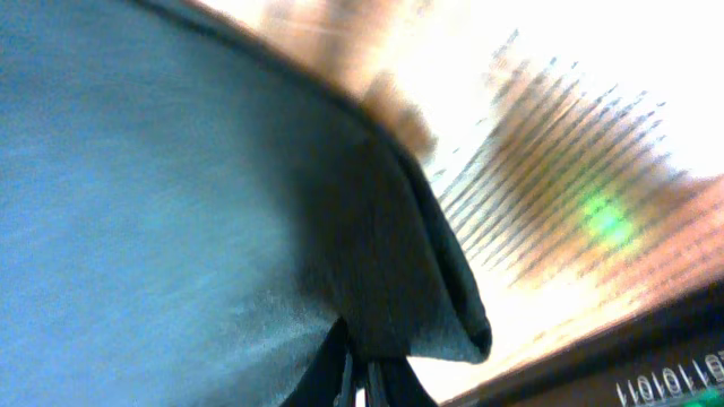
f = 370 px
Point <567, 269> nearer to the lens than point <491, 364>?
yep
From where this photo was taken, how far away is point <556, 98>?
about 7.4 centimeters
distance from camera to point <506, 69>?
about 7.1 centimeters
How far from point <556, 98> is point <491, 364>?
about 13.3 centimeters
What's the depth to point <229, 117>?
about 8.0 centimeters
